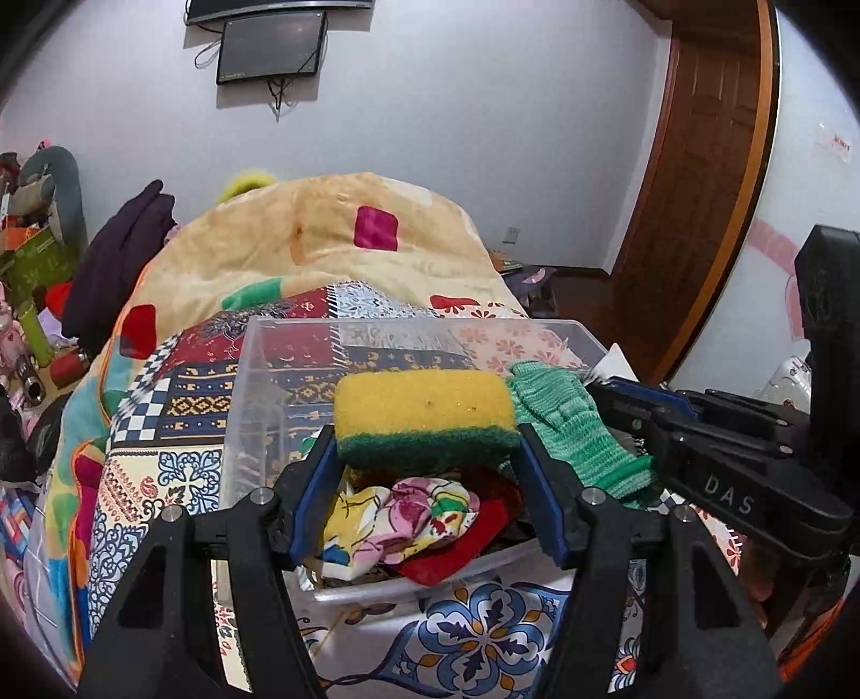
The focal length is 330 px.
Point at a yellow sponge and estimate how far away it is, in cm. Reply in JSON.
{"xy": [425, 421], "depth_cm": 10.3}
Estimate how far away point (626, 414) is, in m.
0.130
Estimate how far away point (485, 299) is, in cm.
55.6
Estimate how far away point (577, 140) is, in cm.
137.9
